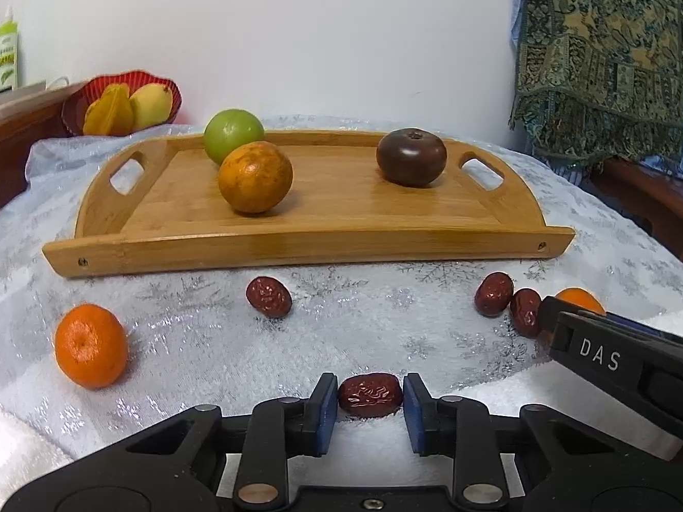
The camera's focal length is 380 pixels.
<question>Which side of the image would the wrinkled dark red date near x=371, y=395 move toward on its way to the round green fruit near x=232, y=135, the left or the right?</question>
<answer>left</answer>
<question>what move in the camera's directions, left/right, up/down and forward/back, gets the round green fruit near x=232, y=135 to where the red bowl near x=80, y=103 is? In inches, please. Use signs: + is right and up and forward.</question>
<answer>(-14.8, 7.1, 5.7)</answer>
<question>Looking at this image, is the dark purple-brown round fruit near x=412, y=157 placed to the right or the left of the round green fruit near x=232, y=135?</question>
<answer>right</answer>
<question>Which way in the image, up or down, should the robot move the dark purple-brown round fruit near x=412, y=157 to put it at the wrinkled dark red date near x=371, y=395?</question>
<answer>down</answer>
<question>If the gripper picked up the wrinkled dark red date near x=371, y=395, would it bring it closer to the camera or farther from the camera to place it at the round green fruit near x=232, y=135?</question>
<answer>farther</answer>
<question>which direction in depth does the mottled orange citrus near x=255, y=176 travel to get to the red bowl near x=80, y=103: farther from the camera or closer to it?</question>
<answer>farther</answer>
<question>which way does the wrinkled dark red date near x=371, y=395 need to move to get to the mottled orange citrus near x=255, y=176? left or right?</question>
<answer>left</answer>
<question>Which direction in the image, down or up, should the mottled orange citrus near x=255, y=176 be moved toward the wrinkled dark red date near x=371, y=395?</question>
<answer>down</answer>
